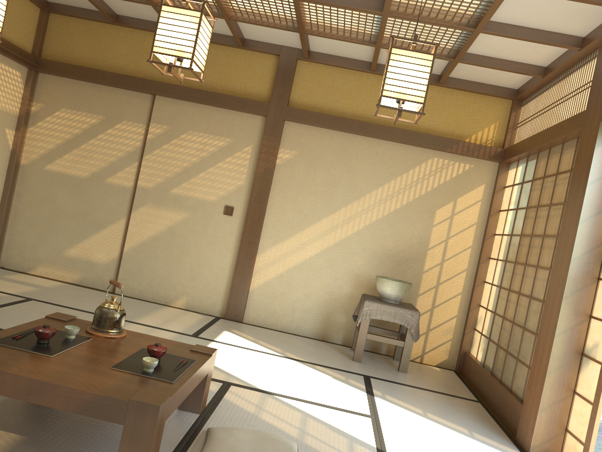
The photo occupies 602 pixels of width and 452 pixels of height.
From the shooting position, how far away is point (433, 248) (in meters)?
5.52

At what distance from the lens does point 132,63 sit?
5.76 metres

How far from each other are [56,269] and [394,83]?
474 centimetres

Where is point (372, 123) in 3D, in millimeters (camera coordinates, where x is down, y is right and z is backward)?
(-1083, 754, -5504)

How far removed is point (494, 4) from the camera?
354cm

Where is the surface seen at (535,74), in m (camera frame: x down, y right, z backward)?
(-1.36, 2.10, -4.67)

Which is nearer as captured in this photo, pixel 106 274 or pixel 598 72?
pixel 598 72

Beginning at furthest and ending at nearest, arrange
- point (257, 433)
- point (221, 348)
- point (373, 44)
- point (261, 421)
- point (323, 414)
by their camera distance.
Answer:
point (373, 44) → point (221, 348) → point (323, 414) → point (261, 421) → point (257, 433)

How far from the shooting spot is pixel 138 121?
5.78 metres

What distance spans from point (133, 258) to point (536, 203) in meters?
4.11

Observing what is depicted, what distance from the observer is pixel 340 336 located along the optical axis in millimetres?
5580

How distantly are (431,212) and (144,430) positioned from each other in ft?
13.5

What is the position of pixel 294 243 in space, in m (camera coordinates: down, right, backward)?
(0.19, -0.07, -5.62)

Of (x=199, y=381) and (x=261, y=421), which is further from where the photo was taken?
(x=261, y=421)

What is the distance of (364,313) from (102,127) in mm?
3524

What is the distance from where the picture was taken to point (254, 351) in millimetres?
4525

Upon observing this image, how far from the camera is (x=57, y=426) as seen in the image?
2457mm

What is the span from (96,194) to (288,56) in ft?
8.55

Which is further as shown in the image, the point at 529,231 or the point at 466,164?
the point at 466,164

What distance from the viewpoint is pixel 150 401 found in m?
2.10

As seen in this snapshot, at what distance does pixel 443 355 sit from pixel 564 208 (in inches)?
89.1

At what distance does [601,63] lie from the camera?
3.53 meters

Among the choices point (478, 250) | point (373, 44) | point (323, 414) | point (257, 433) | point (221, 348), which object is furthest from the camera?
point (478, 250)
